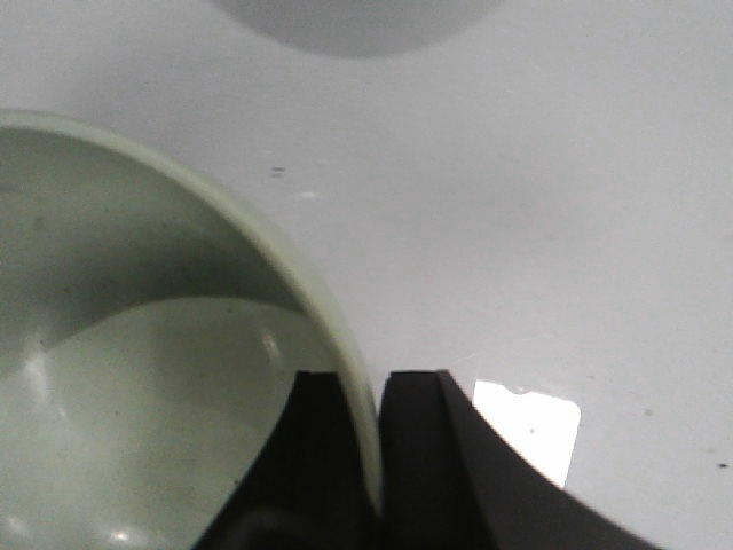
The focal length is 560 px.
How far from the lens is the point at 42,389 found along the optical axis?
0.154 m

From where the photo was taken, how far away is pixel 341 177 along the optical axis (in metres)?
0.227

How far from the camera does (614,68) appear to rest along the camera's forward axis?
212mm

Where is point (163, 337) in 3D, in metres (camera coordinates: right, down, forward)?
(-0.057, 0.021, 0.160)

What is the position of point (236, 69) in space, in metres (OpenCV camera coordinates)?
(-0.051, -0.077, 0.228)

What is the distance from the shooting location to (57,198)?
0.139 m

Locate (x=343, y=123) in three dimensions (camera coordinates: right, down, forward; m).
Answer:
(-0.008, -0.055, 0.225)

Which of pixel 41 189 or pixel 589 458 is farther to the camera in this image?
pixel 589 458

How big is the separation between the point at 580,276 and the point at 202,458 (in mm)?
151

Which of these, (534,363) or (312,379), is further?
(534,363)

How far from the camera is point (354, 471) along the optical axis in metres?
0.082

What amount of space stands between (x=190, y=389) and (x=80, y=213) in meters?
0.055

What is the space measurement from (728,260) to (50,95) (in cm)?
27.7

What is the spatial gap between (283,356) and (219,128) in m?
0.114

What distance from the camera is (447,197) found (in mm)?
223

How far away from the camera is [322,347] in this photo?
0.217 metres

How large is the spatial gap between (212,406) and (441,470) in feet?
0.294

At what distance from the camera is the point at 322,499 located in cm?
7.7

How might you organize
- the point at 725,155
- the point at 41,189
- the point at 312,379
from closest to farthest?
the point at 312,379, the point at 41,189, the point at 725,155

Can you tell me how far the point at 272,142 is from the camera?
0.750 feet

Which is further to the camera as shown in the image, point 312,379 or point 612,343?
point 612,343

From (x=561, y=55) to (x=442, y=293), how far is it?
3.97 inches

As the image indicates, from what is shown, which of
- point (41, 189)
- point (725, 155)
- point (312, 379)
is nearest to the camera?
point (312, 379)
